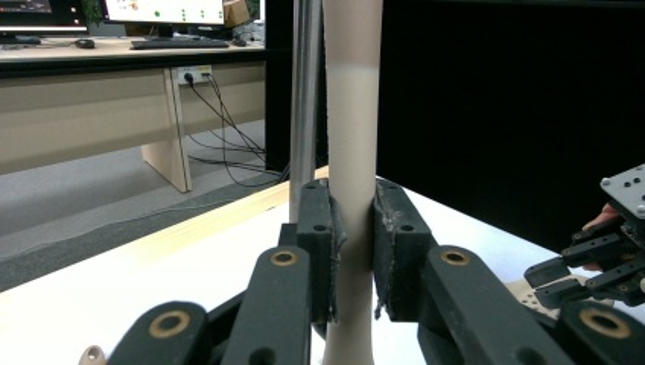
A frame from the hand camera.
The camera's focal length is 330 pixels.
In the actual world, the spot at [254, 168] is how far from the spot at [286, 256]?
Measured in 3D, the distance from the spot at [254, 168] to the spot at [286, 256] is 2.13 metres.
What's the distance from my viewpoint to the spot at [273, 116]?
The photo places the spot at [273, 116] at a depth of 1.63 metres.
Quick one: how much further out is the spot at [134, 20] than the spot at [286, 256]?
The front-to-back separation from the spot at [286, 256] back to the spot at [134, 20] is 1.58 metres.
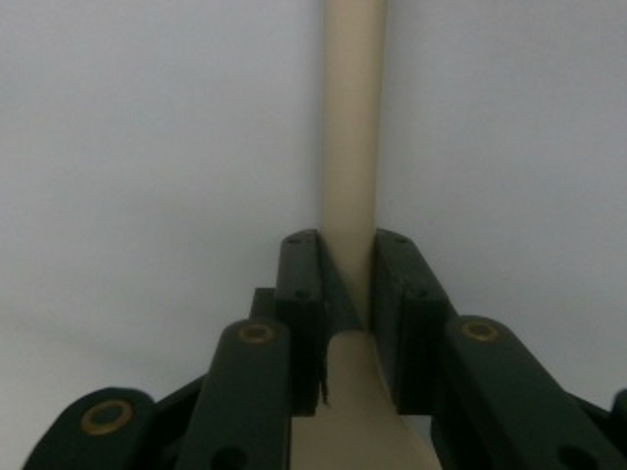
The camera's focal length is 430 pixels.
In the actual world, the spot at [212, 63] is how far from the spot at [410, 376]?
Measured in 3D, the distance from the spot at [212, 63] to the spot at [410, 376] is 0.10 metres.
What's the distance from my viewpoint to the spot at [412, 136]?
The photo places the spot at [412, 136] at a depth of 0.12 metres.
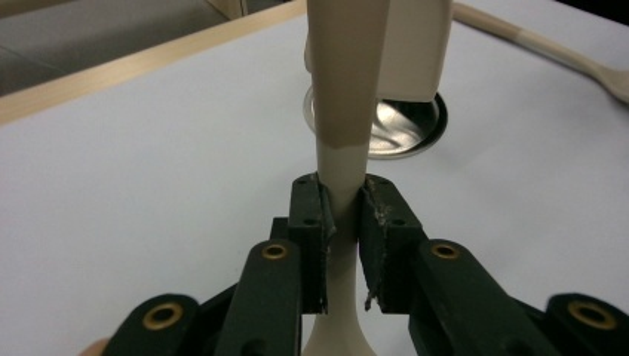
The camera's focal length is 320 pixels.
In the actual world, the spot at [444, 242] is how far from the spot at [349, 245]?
Measured in 3D, the distance from the spot at [444, 242] to the spot at [349, 245] is 0.04 metres.
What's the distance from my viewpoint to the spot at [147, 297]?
The photo places the spot at [147, 297] at a depth of 0.21 metres.
